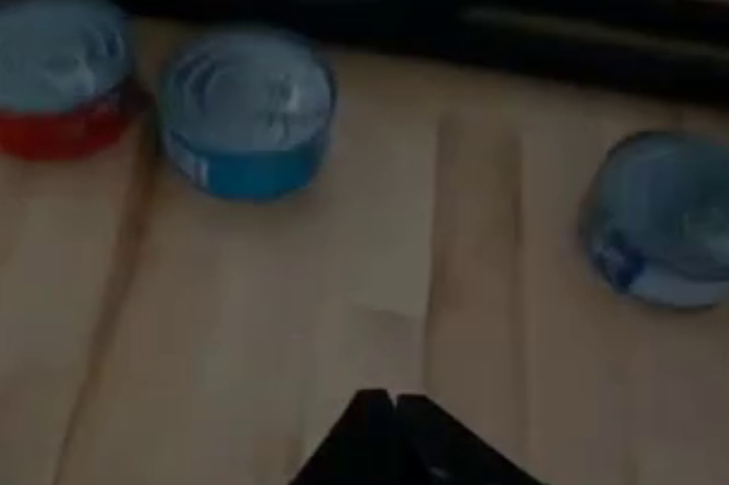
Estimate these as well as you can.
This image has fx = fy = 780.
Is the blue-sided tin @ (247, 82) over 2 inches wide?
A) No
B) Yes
B) Yes
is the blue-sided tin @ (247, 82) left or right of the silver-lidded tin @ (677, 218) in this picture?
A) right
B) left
B) left
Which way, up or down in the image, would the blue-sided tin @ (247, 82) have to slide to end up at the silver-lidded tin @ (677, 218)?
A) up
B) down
B) down
